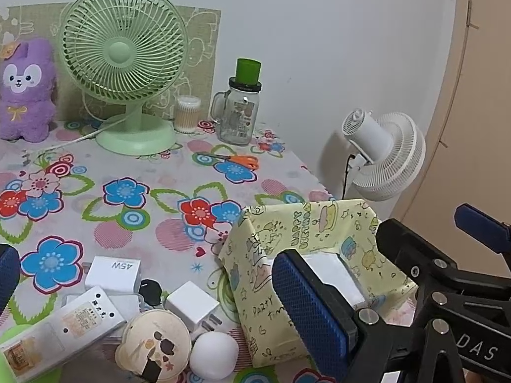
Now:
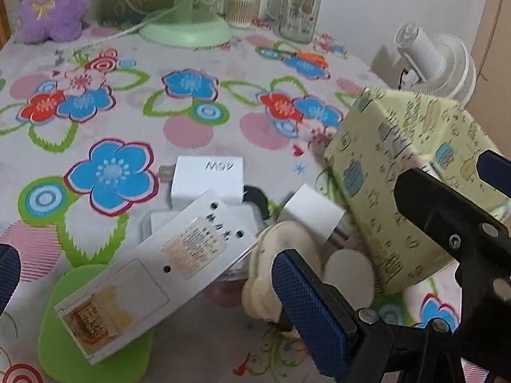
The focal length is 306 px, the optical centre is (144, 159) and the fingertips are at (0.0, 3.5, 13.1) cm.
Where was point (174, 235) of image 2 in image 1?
[70, 311]
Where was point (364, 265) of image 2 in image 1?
[229, 344]
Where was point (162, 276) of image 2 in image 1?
[62, 335]
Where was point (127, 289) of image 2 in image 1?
[40, 340]
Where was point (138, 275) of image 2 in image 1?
[48, 332]
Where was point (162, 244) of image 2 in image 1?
[63, 315]
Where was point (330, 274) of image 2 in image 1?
[197, 348]
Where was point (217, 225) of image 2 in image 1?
[98, 307]
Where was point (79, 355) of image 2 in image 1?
[11, 377]
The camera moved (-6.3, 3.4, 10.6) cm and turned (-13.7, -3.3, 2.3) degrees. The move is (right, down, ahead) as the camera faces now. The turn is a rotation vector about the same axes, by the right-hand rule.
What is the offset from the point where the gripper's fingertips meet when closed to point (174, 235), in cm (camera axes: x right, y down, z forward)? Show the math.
In image 1: (70, 311)
Lens distortion: too large to triangulate
Depth: about 16.8 cm
Right of the camera = (x - centre x) * depth / focal length = (174 - 144) * 16.8 / 306 = 1.6 cm
Down from the camera = (y - centre y) * depth / focal length = (235 - 159) * 16.8 / 306 = 4.2 cm
From the fingertips = (right, down, depth) - fingertips = (1.6, 4.2, 16.8) - (0.0, 3.5, 13.1) = (1.6, 0.7, 3.7) cm
Would closing now pinch that exact spot? no
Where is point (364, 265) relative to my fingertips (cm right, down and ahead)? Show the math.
In image 1: (229, 344)
Lens distortion: too large to triangulate
Depth: about 18.0 cm
Right of the camera: about 17.0 cm
Down from the camera: about 8.2 cm
From the fingertips = (right, down, depth) - fingertips = (17.0, 8.2, 18.0) - (0.0, 3.5, 13.1) = (17.0, 4.7, 4.9) cm
Would closing now pinch that exact spot? no
